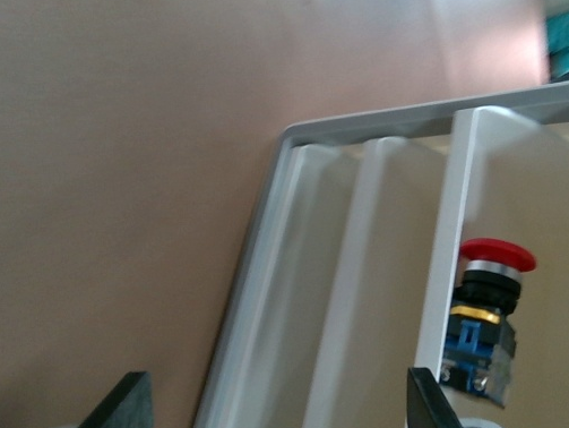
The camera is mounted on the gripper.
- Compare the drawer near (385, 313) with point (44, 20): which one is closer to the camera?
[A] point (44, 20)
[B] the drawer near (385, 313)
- [A] point (44, 20)
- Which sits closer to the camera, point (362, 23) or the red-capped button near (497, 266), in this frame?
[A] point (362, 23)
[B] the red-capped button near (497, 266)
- [B] the red-capped button near (497, 266)
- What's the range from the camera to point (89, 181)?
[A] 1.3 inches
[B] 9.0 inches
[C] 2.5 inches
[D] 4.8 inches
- [B] 9.0 inches
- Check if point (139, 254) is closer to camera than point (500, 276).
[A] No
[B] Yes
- [A] No
